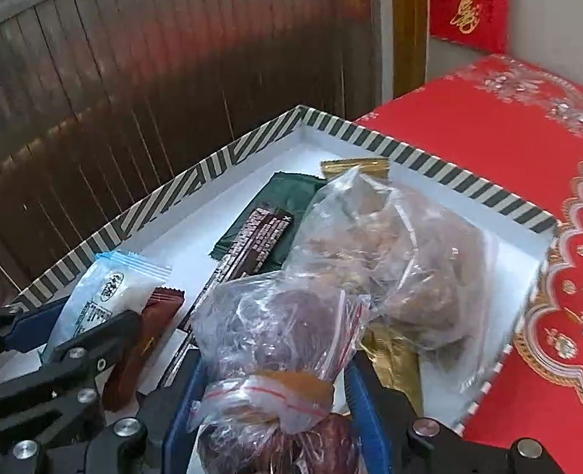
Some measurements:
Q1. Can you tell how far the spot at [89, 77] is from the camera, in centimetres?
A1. 32.9

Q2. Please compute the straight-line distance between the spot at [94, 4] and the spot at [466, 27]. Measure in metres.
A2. 0.627

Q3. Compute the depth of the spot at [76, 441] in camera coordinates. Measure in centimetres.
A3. 8.4

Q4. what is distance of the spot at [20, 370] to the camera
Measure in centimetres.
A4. 18.0

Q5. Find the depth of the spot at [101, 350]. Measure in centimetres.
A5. 12.9

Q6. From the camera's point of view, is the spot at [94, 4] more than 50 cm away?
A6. nope

